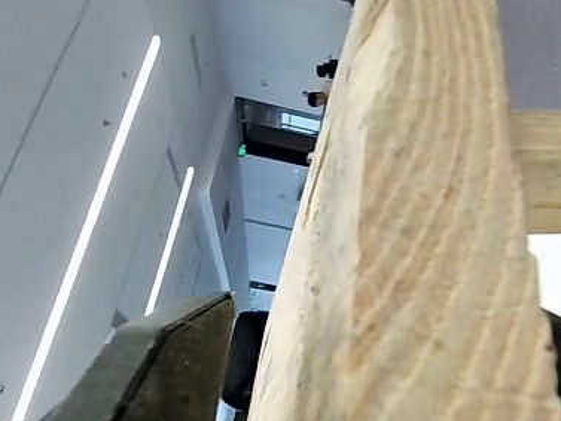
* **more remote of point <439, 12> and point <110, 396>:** point <439, 12>
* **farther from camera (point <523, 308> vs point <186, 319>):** point <186, 319>
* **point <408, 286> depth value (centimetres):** 5.9
